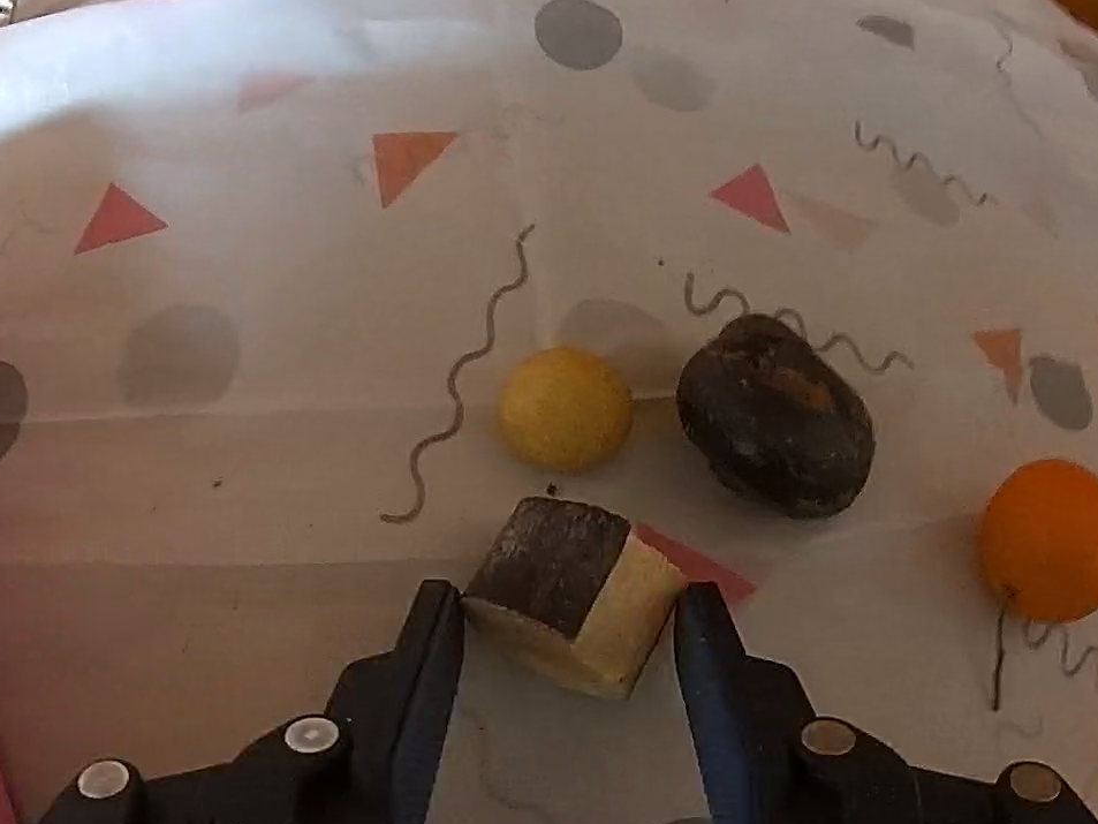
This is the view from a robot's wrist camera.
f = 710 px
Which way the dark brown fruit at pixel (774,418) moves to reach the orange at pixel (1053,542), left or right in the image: right.
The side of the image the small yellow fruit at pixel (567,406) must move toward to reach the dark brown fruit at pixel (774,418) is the right.
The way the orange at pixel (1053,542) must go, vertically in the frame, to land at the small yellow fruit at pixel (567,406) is up.
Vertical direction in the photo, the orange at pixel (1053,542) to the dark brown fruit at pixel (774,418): up.
